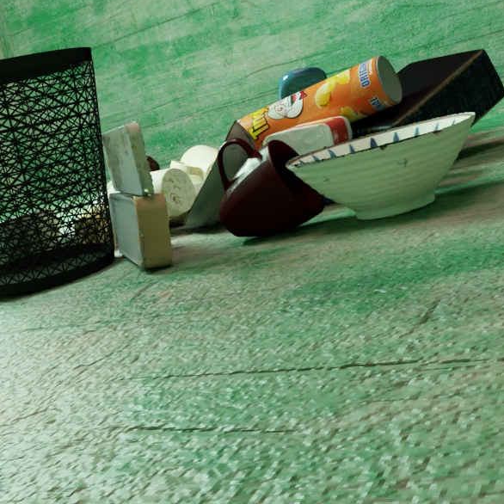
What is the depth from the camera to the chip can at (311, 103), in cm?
100.1
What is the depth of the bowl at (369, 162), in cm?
73.8
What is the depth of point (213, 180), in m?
0.946
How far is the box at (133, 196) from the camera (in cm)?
86.6
